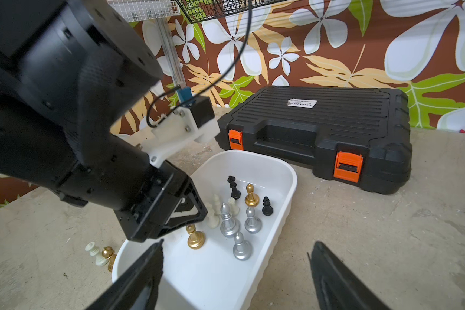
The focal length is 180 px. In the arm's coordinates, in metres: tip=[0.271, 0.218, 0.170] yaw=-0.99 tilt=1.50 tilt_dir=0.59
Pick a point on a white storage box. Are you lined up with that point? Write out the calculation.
White storage box: at (207, 281)
Where the gripper would land, going straight down: below the picture
Gap right in the picture ≈ -0.065 m
Gap up in the picture ≈ 0.064 m
Picture right, in the arm's axes = (cos(yaw), sin(yaw)) = (cos(-0.99), sin(-0.99)) = (0.549, -0.836)
Picture up, in the arm's axes = (-sin(yaw), cos(yaw)) = (0.836, 0.549)
Move = gap right × picture right + gap up × picture up = -0.065 × (0.549, -0.836) + 0.064 × (0.836, 0.549) = (0.018, 0.089) m
Target = tip + move = (0.271, 0.218) + (0.018, 0.089) = (0.289, 0.307) m
Length of the move = √(0.018² + 0.089²) = 0.091 m
Lined up (within 0.02 m)? 0.091 ≥ 0.02, so no
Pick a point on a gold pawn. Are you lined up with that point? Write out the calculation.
Gold pawn: at (196, 238)
Where the gripper would land, going straight down: below the picture
Gap right in the picture ≈ -0.085 m
Gap up in the picture ≈ 0.112 m
Picture right, in the arm's axes = (cos(yaw), sin(yaw)) = (cos(-0.99), sin(-0.99)) = (0.549, -0.836)
Picture up, in the arm's axes = (-sin(yaw), cos(yaw)) = (0.836, 0.549)
Move = gap right × picture right + gap up × picture up = -0.085 × (0.549, -0.836) + 0.112 × (0.836, 0.549) = (0.047, 0.133) m
Target = tip + move = (0.271, 0.218) + (0.047, 0.133) = (0.318, 0.351) m
Length of the move = √(0.047² + 0.133²) = 0.141 m
Lined up (within 0.02 m)? 0.141 ≥ 0.02, so no
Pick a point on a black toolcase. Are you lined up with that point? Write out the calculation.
Black toolcase: at (346, 134)
Where the gripper would land, going straight down: below the picture
Gap right in the picture ≈ 0.172 m
Gap up in the picture ≈ 0.218 m
Picture right, in the arm's axes = (cos(yaw), sin(yaw)) = (cos(-0.99), sin(-0.99)) = (0.549, -0.836)
Picture up, in the arm's axes = (-sin(yaw), cos(yaw)) = (0.836, 0.549)
Move = gap right × picture right + gap up × picture up = 0.172 × (0.549, -0.836) + 0.218 × (0.836, 0.549) = (0.277, -0.024) m
Target = tip + move = (0.271, 0.218) + (0.277, -0.024) = (0.548, 0.194) m
Length of the move = √(0.277² + (-0.024)²) = 0.278 m
Lined up (within 0.02 m)? 0.278 ≥ 0.02, so no
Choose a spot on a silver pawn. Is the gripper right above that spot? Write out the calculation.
Silver pawn: at (230, 225)
Where the gripper would land, going straight down: below the picture
Gap right in the picture ≈ -0.033 m
Gap up in the picture ≈ 0.125 m
Picture right, in the arm's axes = (cos(yaw), sin(yaw)) = (cos(-0.99), sin(-0.99)) = (0.549, -0.836)
Picture up, in the arm's axes = (-sin(yaw), cos(yaw)) = (0.836, 0.549)
Move = gap right × picture right + gap up × picture up = -0.033 × (0.549, -0.836) + 0.125 × (0.836, 0.549) = (0.086, 0.096) m
Target = tip + move = (0.271, 0.218) + (0.086, 0.096) = (0.357, 0.314) m
Length of the move = √(0.086² + 0.096²) = 0.129 m
Lined up (within 0.02 m)? 0.129 ≥ 0.02, so no
